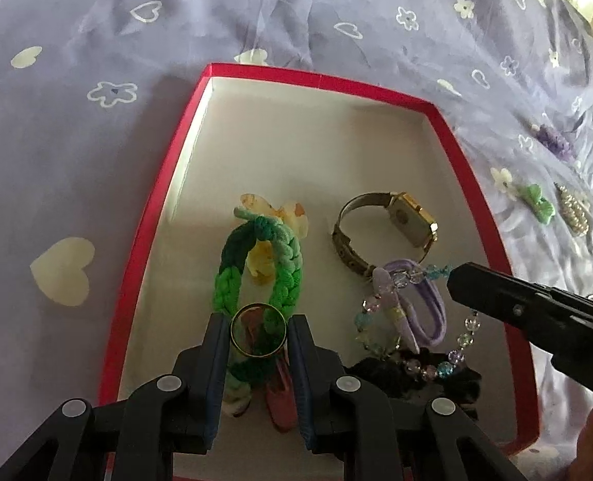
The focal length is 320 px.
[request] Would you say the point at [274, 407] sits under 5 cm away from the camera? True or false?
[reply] false
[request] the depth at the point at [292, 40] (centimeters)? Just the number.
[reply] 30.9
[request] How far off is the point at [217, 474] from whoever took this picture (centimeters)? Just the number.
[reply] 10.2
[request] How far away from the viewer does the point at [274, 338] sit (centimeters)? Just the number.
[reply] 12.4
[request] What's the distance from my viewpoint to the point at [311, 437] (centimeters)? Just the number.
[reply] 6.8
